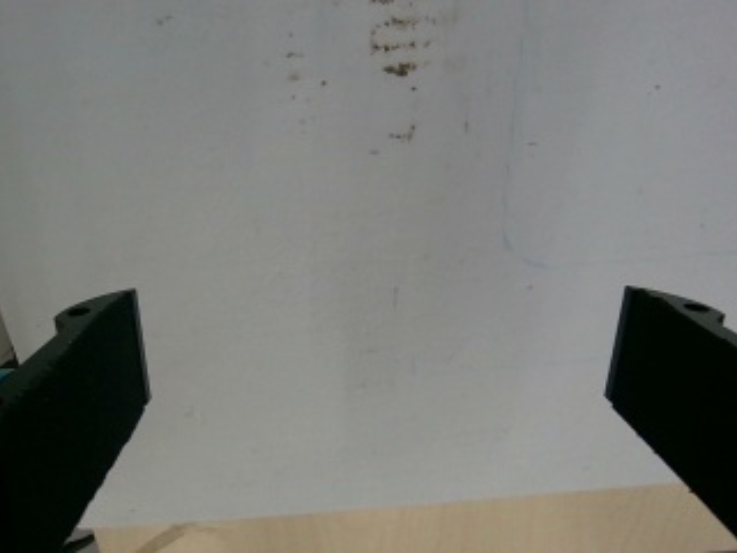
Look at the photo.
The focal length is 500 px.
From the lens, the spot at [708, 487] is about 3.3 inches away.
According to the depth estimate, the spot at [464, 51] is 10.2 inches from the camera.
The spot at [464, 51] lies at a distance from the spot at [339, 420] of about 9.5 inches.
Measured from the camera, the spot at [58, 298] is 10.9 inches away.
